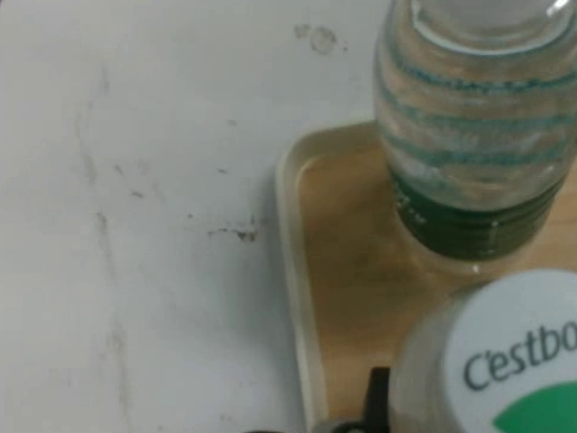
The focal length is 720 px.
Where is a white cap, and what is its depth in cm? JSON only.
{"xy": [472, 6], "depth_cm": 14.1}
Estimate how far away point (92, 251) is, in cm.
31.6
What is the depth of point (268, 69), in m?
0.323
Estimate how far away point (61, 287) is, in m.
0.314
